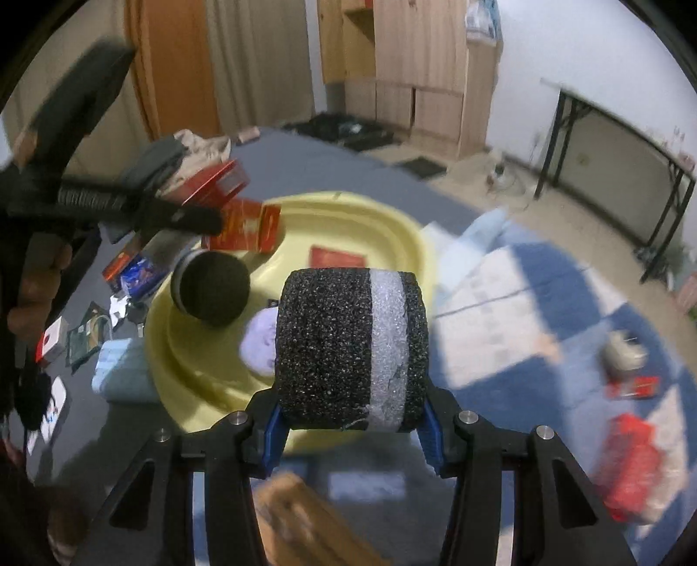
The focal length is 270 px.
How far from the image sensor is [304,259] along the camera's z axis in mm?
334

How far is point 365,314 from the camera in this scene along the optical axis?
9.2cm

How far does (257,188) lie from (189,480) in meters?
0.524

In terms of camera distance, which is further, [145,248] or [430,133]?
[430,133]

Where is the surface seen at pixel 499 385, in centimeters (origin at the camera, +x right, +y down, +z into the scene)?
(14.1, 7.9, 22.6)

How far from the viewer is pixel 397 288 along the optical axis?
0.100 metres

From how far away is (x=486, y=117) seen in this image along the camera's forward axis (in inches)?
57.13

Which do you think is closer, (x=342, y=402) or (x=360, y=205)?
(x=342, y=402)

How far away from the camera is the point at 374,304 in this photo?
95mm

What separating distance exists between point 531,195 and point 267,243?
5.459 feet

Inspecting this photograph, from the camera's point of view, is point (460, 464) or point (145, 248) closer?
point (460, 464)

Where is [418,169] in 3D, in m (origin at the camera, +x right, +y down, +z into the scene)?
(0.374, -0.744, 1.359)

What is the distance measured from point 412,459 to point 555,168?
2.048 meters

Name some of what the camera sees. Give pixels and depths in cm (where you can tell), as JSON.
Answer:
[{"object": "black speckled foam cylinder", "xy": [331, 348], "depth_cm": 8.8}, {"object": "round black-topped tin", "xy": [211, 290]}, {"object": "flat red box", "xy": [338, 257]}, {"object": "blue-and-white checked blanket", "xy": [545, 305], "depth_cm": 26.4}]

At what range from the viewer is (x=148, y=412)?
0.225 metres

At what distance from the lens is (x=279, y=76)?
58.86 inches

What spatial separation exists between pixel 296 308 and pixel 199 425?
0.492 feet

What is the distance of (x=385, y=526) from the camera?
168 millimetres
